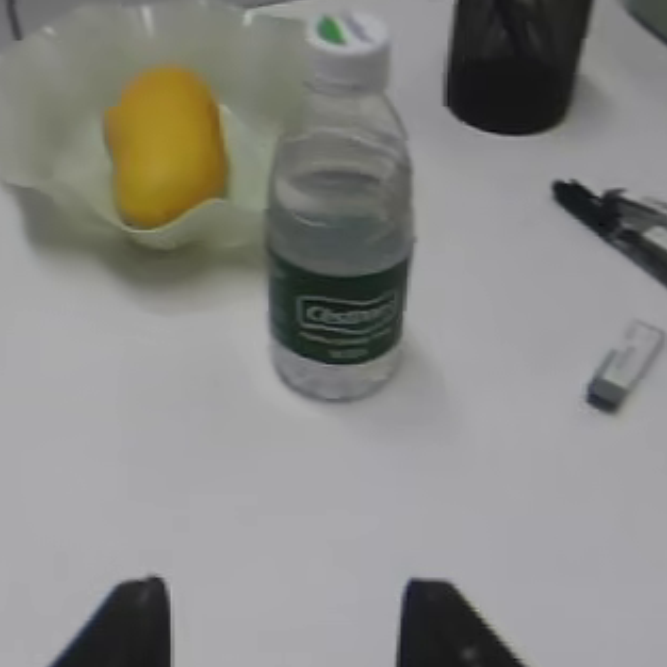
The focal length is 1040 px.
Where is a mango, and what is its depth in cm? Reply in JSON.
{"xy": [165, 141], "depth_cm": 52.6}
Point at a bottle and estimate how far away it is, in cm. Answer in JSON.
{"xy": [339, 212], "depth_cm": 40.0}
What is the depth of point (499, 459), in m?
0.448
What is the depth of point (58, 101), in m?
0.594
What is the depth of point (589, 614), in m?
0.396
